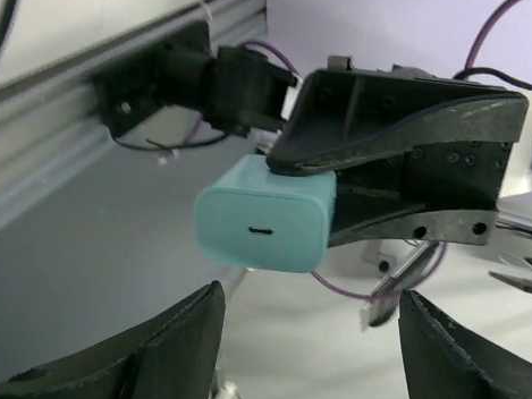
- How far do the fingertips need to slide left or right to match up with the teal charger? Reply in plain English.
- Centering the tool tip on the teal charger calls for a sideways translation of 16 mm to the left.
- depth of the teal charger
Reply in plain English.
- Measured from the camera, the teal charger is 142 mm away.
